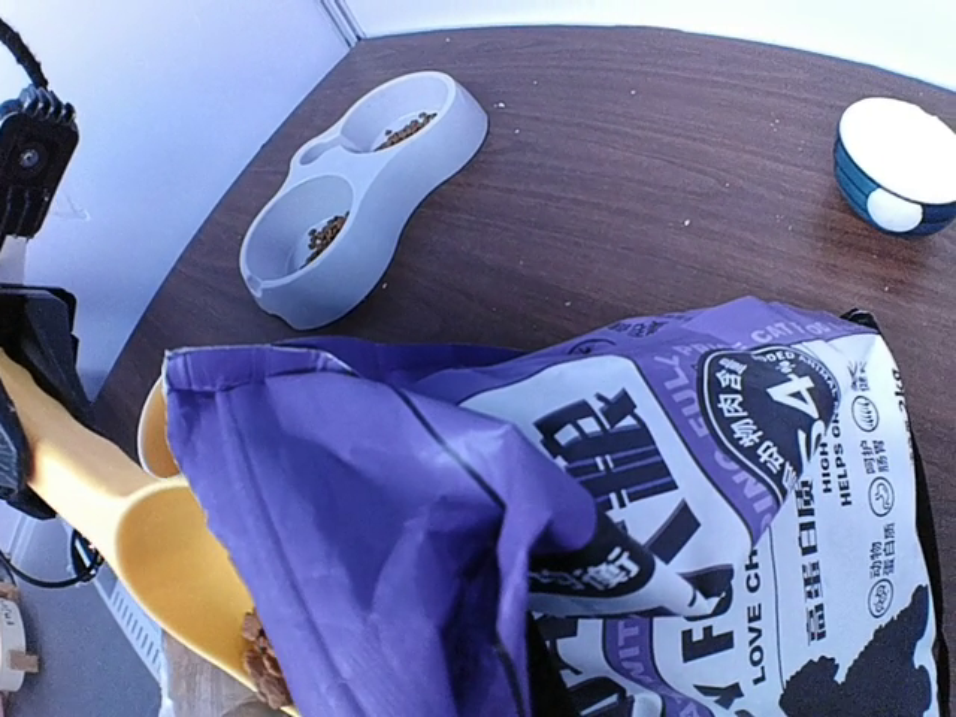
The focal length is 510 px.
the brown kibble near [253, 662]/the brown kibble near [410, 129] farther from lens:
The brown kibble near [410, 129].
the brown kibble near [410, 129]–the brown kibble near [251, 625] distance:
50 centimeters.
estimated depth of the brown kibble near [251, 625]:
12 centimeters.
